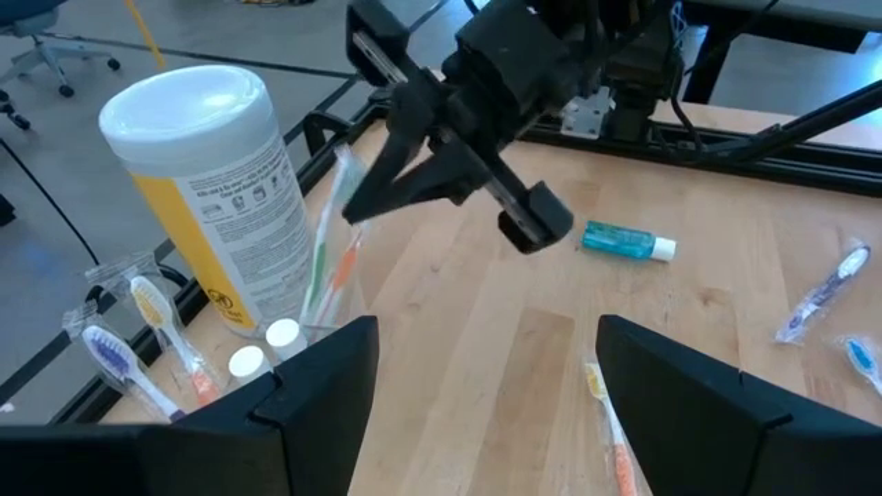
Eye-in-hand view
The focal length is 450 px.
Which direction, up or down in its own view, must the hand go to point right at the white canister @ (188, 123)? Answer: up
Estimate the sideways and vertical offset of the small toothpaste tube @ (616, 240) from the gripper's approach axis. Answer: right: 6.5 inches and down: 3.5 inches
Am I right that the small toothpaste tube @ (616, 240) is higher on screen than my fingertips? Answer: yes
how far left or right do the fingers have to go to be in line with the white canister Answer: left: 6.6 inches
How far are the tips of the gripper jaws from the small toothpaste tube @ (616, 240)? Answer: ~15.2 inches
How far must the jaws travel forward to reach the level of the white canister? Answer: ~7.3 inches
